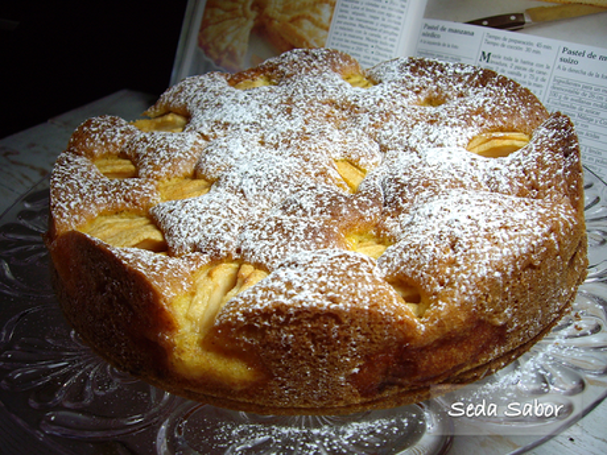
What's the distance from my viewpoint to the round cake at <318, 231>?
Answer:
37.5 cm.
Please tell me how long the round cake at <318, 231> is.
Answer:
23.5 cm.
